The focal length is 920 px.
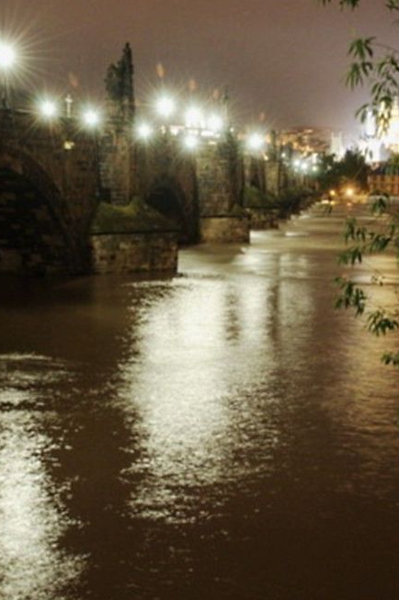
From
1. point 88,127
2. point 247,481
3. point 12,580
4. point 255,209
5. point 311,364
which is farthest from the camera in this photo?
point 255,209

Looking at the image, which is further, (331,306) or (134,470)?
(331,306)

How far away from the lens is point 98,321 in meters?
22.4

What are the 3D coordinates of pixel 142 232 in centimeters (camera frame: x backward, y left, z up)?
(-3486, 215, 258)

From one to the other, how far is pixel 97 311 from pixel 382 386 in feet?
35.3

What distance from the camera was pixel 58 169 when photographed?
31971 millimetres

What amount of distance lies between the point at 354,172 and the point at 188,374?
384 inches

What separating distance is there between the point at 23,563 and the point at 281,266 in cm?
3029

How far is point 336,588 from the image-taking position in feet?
24.4

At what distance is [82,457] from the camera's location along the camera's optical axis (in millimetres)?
11134

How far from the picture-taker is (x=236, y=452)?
11.3 m

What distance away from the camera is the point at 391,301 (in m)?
27.9

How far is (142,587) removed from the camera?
745 centimetres

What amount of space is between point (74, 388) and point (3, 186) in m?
17.0

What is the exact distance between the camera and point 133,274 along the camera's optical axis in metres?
34.5

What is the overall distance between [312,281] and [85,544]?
24.2 meters

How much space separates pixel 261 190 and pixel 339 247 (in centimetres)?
2541

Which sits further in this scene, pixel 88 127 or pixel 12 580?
pixel 88 127

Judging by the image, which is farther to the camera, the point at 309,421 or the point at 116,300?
the point at 116,300

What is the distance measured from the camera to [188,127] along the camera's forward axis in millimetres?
59340

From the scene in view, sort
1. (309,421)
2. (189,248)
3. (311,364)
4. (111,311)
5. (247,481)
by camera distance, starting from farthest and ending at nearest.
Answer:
(189,248), (111,311), (311,364), (309,421), (247,481)

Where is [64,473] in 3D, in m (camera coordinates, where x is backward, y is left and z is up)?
(-10.50, 1.56, -2.01)

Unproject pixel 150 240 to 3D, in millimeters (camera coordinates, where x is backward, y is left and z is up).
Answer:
(-35072, 1881, 2280)
